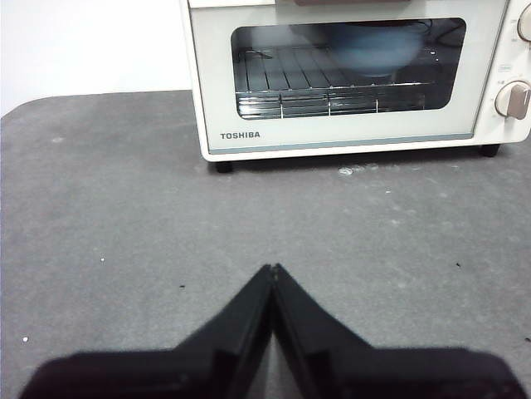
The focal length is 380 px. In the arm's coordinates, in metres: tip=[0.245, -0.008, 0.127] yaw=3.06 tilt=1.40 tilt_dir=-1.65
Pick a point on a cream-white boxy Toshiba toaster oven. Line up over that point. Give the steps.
Cream-white boxy Toshiba toaster oven: at (309, 99)
Spot straight below the gripper: below the image
Gap right in the image ≈ 0.035 m
Gap up in the image ≈ 0.291 m
Image right, in the arm's axes = (cos(yaw), sin(yaw)) = (cos(3.06), sin(3.06)) = (-0.997, 0.082)
Image up, in the arm's axes = (-sin(yaw), cos(yaw)) = (-0.082, -0.997)
Move = gap right · image right + gap up · image up = 0.035 · (-0.997, 0.082) + 0.291 · (-0.082, -0.997) = (-0.059, -0.287) m
Target = tip + move = (0.245, -0.008) + (-0.059, -0.287) = (0.186, -0.295) m
Length of the move = √((-0.059)² + (-0.287)²) = 0.293 m
Already lined up (within 0.02 m)? 0.293 ≥ 0.02, so no
